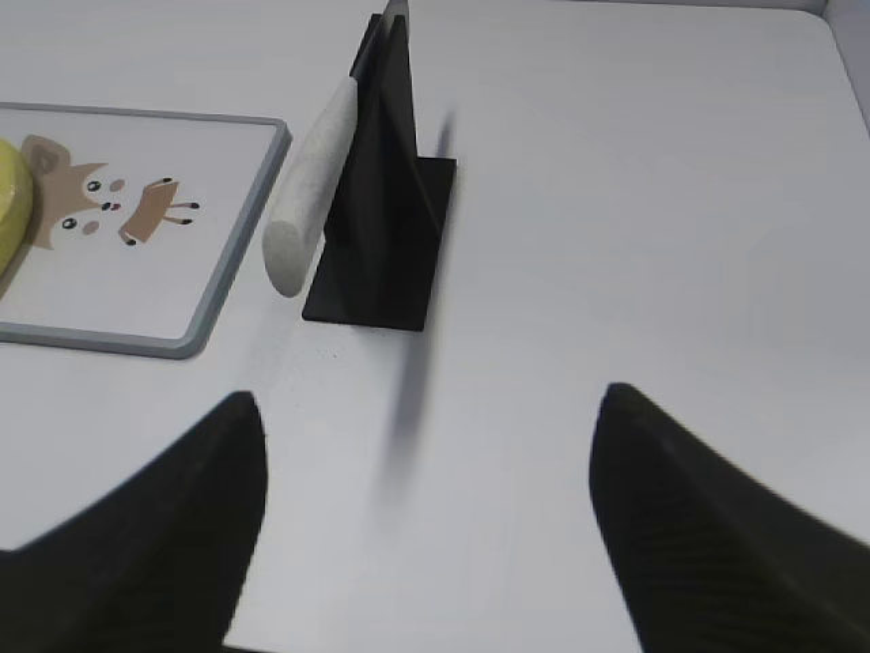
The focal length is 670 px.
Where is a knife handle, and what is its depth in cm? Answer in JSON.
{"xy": [306, 191], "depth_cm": 28.5}
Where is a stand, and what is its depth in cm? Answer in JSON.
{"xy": [386, 204], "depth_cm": 41.6}
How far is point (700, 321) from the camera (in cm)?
41.0
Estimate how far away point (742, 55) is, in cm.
56.2
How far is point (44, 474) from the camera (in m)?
0.371
